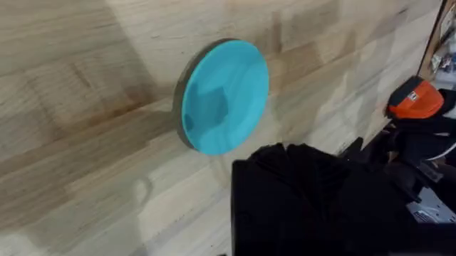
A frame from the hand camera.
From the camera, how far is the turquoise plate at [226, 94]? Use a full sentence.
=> Seen from the camera, the turquoise plate at [226, 94] lies at a depth of 253 mm.
